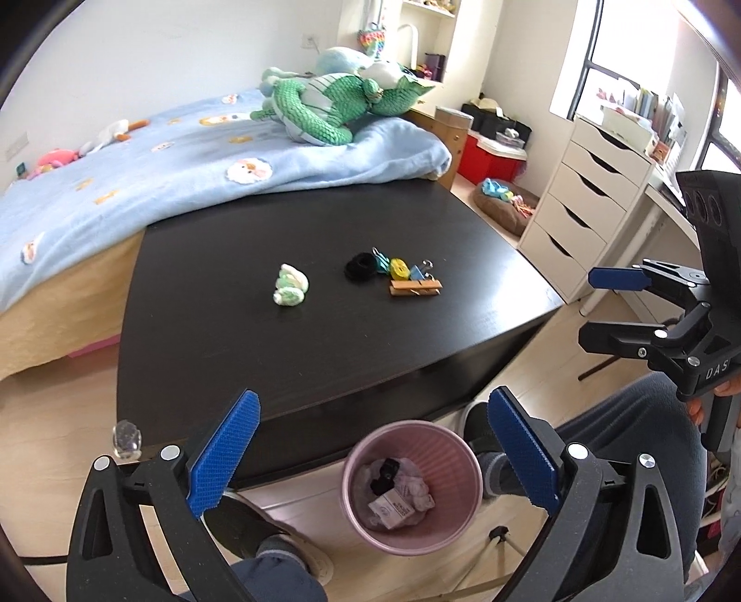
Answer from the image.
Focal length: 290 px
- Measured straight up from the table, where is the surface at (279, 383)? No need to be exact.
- 0 inches
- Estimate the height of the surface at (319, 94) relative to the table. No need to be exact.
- 6 inches
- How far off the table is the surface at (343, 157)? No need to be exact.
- 2 inches
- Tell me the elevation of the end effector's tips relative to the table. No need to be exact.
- 4 inches
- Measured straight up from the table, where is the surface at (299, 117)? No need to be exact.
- 5 inches
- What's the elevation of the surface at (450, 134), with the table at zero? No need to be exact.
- 4 inches
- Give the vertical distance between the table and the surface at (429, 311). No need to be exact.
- 0 inches
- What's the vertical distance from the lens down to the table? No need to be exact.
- 9 inches
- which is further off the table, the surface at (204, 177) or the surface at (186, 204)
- the surface at (204, 177)
